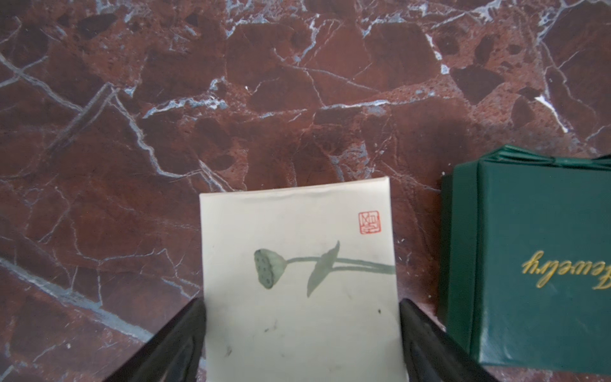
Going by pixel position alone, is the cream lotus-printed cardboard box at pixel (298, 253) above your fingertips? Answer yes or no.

Yes

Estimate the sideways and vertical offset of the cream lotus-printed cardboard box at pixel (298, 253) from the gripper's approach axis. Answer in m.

0.003m left, then 0.024m up

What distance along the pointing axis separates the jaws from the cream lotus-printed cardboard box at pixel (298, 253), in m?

0.008m

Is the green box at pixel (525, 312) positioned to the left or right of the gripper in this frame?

Right

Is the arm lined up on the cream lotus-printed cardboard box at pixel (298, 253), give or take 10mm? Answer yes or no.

No

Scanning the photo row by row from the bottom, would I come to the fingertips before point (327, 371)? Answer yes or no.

No

